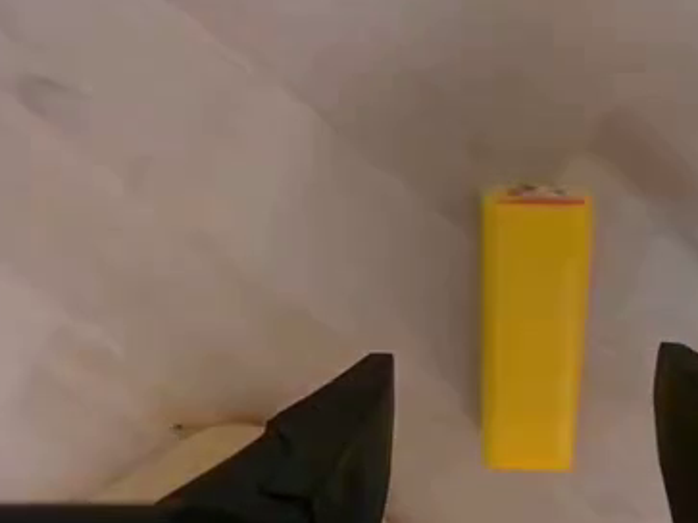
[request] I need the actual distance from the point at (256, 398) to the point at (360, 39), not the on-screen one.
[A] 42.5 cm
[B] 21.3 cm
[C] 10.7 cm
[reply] [C]
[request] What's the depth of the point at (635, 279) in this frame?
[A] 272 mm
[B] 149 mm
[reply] [B]
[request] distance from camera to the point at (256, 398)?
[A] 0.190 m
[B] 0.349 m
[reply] [A]
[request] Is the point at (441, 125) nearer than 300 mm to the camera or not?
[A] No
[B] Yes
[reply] [B]
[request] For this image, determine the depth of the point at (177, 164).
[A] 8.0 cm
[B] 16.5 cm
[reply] [B]
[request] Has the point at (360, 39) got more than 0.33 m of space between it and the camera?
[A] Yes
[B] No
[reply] [B]
